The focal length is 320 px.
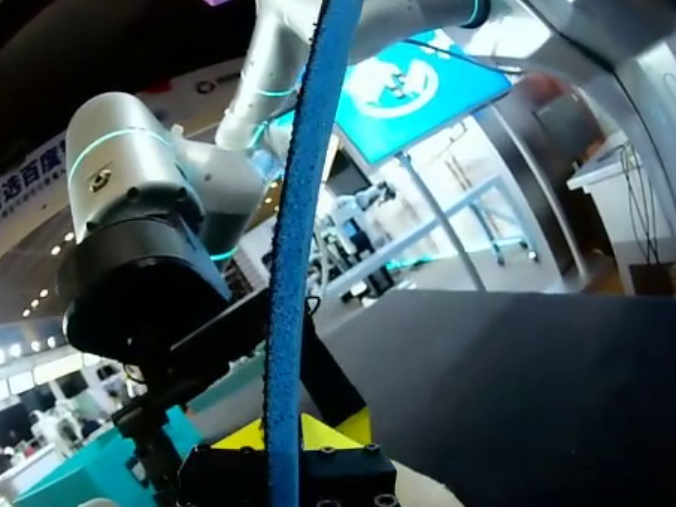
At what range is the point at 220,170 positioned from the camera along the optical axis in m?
0.284

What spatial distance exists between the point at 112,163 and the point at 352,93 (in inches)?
59.56

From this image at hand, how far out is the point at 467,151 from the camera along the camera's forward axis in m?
3.105

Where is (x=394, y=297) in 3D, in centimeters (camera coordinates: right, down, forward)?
(16.6, 12.4, 90.1)

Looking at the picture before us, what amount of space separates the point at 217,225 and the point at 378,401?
0.954ft

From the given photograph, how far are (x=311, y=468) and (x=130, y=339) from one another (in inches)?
4.17

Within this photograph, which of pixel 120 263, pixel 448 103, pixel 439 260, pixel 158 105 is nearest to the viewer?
pixel 120 263

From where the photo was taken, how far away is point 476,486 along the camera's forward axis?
161 mm

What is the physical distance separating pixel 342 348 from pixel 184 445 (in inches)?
16.59

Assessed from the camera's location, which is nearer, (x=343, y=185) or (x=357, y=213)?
(x=357, y=213)

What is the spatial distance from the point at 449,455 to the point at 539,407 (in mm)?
85

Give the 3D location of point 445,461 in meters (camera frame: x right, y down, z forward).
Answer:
(0.095, 0.163, 0.207)

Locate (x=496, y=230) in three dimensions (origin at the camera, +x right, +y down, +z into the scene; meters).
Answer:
(1.634, -0.278, 2.967)

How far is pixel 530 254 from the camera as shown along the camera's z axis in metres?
2.369

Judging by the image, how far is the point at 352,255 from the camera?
10.689 ft

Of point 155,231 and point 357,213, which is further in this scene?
point 357,213

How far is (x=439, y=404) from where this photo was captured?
292 mm

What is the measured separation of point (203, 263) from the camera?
0.480 ft

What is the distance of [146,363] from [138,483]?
15.48 inches

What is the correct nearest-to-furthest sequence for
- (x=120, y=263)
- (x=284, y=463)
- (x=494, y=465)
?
(x=284, y=463) → (x=120, y=263) → (x=494, y=465)

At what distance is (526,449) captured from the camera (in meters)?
0.165

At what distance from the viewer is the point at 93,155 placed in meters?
0.172

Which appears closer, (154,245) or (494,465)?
(154,245)
